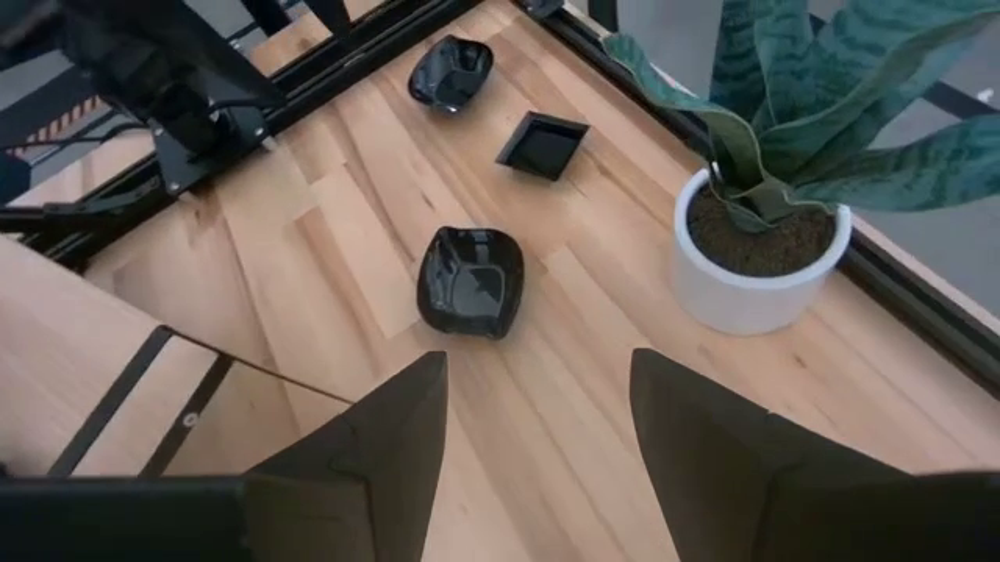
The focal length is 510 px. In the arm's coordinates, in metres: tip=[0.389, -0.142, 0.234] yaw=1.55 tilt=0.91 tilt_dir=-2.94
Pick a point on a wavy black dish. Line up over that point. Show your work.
Wavy black dish: pixel (471, 283)
Spot straight below the gripper: (620, 500)
Offset right in the picture ≈ -0.088 m
Offset up in the picture ≈ 0.147 m
Picture right, in the arm's axes = (cos(yaw), sin(yaw)) = (cos(1.55), sin(1.55)) = (0.021, 1.000)
Picture up, in the arm's axes = (-sin(yaw), cos(yaw)) = (-1.000, 0.021)
Move = offset right × picture right + offset up × picture up = -0.088 × (0.021, 1.000) + 0.147 × (-1.000, 0.021) = (-0.149, -0.085) m
Goal = tip + move = (0.389, -0.142) + (-0.149, -0.085) = (0.240, -0.227) m
Length of the move = √((-0.149)² + (-0.085)²) = 0.172 m
Already lined up (within 0.02 m)? 0.172 ≥ 0.02, so no
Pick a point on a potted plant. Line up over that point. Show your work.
Potted plant: pixel (810, 88)
Spot straight below the gripper: (620, 500)
Offset right in the picture ≈ 0.114 m
Offset up in the picture ≈ 0.154 m
Picture right, in the arm's axes = (cos(yaw), sin(yaw)) = (cos(1.55), sin(1.55)) = (0.021, 1.000)
Picture up, in the arm's axes = (-sin(yaw), cos(yaw)) = (-1.000, 0.021)
Move = offset right × picture right + offset up × picture up = 0.114 × (0.021, 1.000) + 0.154 × (-1.000, 0.021) = (-0.152, 0.117) m
Goal = tip + move = (0.389, -0.142) + (-0.152, 0.117) = (0.237, -0.025) m
Length of the move = √((-0.152)² + 0.117²) = 0.192 m
Already lined up (within 0.02 m)? 0.192 ≥ 0.02, so no
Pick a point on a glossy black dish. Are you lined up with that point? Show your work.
Glossy black dish: pixel (539, 149)
Spot straight below the gripper: (620, 500)
Offset right in the picture ≈ -0.036 m
Offset up in the picture ≈ 0.288 m
Picture right, in the arm's axes = (cos(yaw), sin(yaw)) = (cos(1.55), sin(1.55)) = (0.021, 1.000)
Picture up, in the arm's axes = (-sin(yaw), cos(yaw)) = (-1.000, 0.021)
Move = offset right × picture right + offset up × picture up = -0.036 × (0.021, 1.000) + 0.288 × (-1.000, 0.021) = (-0.289, -0.030) m
Goal = tip + move = (0.389, -0.142) + (-0.289, -0.030) = (0.100, -0.172) m
Length of the move = √((-0.289)² + (-0.030)²) = 0.291 m
Lined up (within 0.02 m)? 0.291 ≥ 0.02, so no
